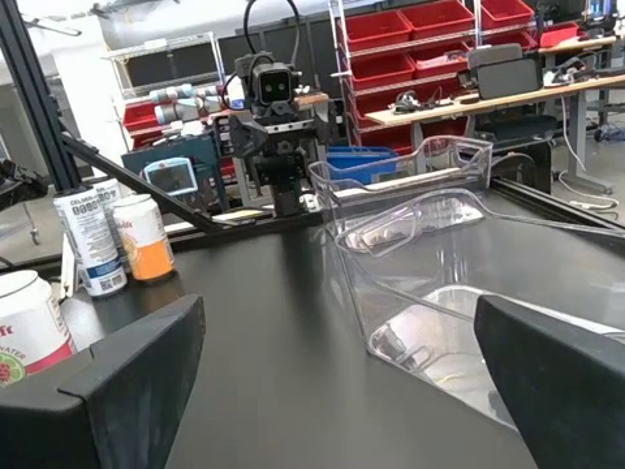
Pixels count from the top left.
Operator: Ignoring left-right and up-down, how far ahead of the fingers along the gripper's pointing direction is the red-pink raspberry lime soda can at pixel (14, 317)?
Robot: 19.5 cm
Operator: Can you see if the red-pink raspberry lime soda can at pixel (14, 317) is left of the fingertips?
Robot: Yes
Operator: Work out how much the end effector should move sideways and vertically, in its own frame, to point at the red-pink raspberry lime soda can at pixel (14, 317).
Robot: Left: 24.0 cm / down: 12.1 cm
